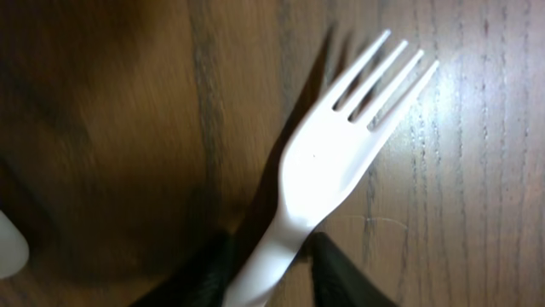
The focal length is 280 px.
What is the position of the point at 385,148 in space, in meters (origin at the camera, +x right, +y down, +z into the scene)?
(0.037, -0.001, 0.088)

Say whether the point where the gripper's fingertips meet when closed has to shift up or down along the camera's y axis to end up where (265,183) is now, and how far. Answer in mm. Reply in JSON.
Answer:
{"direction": "up", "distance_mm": 25}

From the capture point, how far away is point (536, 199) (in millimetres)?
97

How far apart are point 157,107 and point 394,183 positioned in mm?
79

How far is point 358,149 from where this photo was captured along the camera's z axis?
0.282 ft

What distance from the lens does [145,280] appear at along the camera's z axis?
0.100 metres

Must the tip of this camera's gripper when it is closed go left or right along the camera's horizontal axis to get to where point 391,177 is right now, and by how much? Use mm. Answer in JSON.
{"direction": "right", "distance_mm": 40}

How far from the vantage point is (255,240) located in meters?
0.095

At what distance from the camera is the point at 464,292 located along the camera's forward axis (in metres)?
0.109

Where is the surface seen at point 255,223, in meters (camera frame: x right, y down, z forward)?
(-0.005, 0.024, 0.094)

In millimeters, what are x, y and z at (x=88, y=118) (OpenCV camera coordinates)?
(-53, -10, 80)

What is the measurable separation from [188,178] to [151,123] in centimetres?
2.0

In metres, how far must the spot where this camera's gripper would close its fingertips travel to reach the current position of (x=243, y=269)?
0.010

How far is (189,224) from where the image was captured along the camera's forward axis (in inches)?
3.66

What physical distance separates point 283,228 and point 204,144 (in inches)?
1.47

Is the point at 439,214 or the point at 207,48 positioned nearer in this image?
the point at 207,48

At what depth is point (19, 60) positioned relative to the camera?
7.4 centimetres

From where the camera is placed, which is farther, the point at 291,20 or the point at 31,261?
the point at 31,261

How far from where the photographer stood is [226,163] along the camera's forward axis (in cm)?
8.7

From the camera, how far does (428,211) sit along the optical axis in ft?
0.315

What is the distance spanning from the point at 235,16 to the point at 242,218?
0.062m

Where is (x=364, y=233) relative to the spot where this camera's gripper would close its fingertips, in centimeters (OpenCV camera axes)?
(3.3, -0.6, 0.3)

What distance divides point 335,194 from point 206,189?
4.2cm

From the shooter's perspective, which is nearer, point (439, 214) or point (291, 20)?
point (291, 20)

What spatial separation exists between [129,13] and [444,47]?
0.088 meters
